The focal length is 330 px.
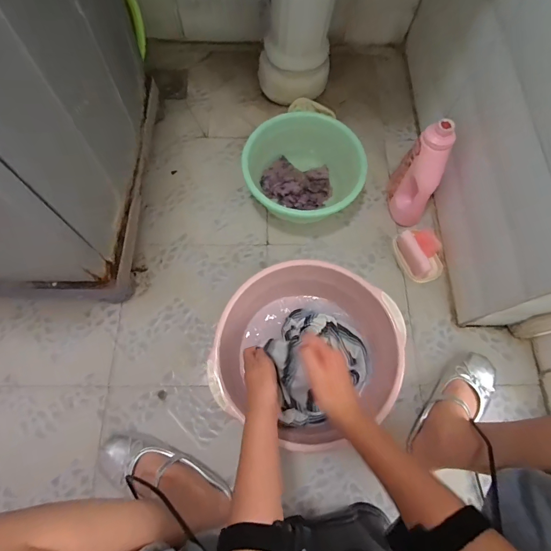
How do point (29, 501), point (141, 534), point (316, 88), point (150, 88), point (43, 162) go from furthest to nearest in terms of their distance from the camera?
point (316, 88) → point (150, 88) → point (29, 501) → point (43, 162) → point (141, 534)

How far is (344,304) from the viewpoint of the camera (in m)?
0.652

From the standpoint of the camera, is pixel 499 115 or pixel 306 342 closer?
pixel 306 342

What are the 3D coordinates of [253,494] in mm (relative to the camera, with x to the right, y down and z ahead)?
(-23, 228, 349)

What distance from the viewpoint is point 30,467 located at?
593mm

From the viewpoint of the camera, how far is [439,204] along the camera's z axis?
0.787m

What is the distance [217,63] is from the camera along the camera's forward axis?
3.055 feet

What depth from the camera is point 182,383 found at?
657 millimetres

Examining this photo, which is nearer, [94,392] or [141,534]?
[141,534]

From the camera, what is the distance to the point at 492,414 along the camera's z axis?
0.672 metres

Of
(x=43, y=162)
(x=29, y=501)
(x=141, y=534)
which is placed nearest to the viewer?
(x=141, y=534)

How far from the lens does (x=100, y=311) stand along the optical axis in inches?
27.47

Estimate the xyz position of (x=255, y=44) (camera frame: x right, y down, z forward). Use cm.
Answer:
(-5.5, -63.4, 91.8)

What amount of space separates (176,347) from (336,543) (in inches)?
17.71

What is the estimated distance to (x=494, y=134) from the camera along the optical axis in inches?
23.62

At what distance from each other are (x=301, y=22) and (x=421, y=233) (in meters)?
0.520

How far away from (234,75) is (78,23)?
1.660ft

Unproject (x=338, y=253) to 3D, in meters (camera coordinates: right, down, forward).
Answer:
(0.146, -0.052, 0.775)

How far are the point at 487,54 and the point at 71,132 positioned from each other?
72.1cm

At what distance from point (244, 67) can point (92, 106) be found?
532 mm

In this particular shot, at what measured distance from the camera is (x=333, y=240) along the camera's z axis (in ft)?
2.577

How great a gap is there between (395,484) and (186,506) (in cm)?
29.3

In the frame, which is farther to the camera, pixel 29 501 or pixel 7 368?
pixel 7 368
